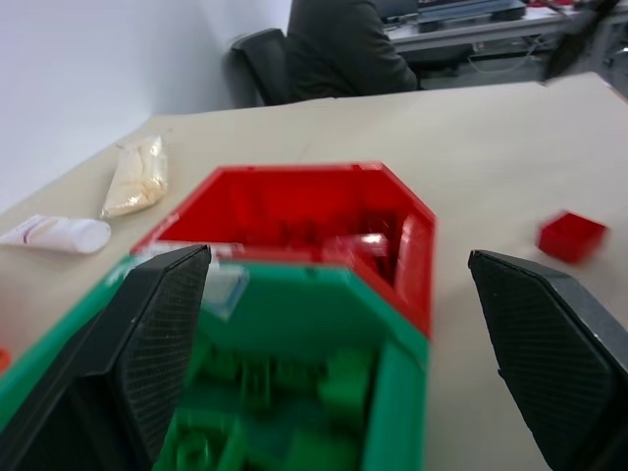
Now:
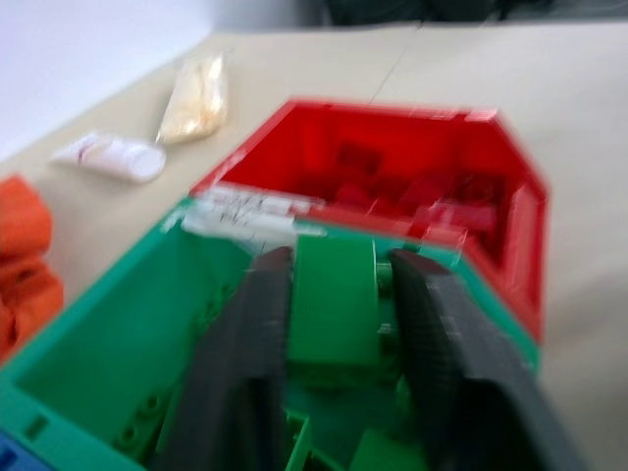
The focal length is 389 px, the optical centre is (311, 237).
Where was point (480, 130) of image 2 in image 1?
[373, 176]
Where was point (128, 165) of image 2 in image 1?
[74, 239]
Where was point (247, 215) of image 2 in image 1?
hidden
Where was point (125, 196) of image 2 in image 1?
[72, 269]
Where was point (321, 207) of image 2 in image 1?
[242, 250]
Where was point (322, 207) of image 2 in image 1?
[243, 250]
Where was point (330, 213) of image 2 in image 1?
[248, 253]
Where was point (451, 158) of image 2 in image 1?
[355, 201]
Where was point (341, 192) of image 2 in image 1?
[270, 240]
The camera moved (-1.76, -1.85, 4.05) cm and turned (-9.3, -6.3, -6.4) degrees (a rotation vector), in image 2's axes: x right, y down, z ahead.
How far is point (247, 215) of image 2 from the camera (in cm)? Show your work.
Match in image 1: hidden, so can't triangulate
Depth by eye ≈ 18.4 cm
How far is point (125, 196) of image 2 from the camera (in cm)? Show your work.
Match in image 1: (72, 269)
Lens distortion: small
With the camera's turn undone = (72, 269) rotated by (9.3, 6.3, 6.4) degrees = (128, 183)
Parallax in y = 183 - 196 = -13 px
Pixels from centre = 183 - 237 = -54 px
Depth = (focal length × move down - pixels from centre × move ahead) / parallax = (389 × (-1.85) - (-54) × 4.05) / (-13) = (-719.65 - (-218.7)) / (-13) = -500.95 / (-13) = 38.5 cm
